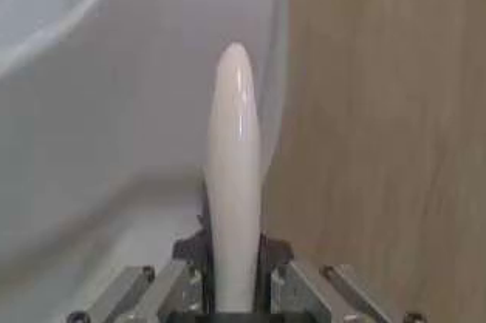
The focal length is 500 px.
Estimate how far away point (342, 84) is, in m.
0.530
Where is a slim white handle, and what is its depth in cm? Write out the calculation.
Position in the image: (232, 130)
Opposite edges: (206, 178), (259, 177)
Span in pixels = sqrt((259 - 206)^2 + (178 - 177)^2) = 53 px
Real span: about 1.8 cm
Distance from the camera = focal length * real span / span in pixels = 500 * 1.8 / 53 = 17.0 cm
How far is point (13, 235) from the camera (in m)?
0.222
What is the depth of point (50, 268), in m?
0.237
